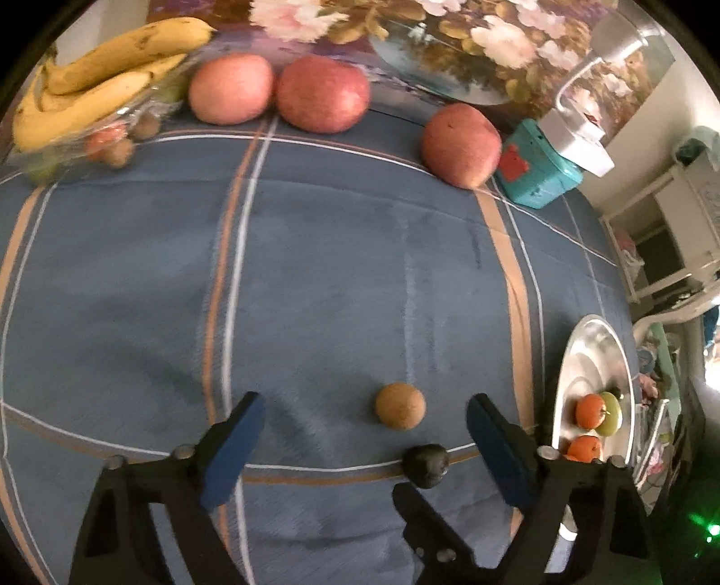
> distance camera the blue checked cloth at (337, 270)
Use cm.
15.5 cm
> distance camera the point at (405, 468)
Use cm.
12.2 cm
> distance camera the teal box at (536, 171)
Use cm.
22.0 cm
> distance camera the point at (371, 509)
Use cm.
11.3 cm
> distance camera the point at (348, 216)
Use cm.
17.1 cm
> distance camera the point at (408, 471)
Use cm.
11.9 cm
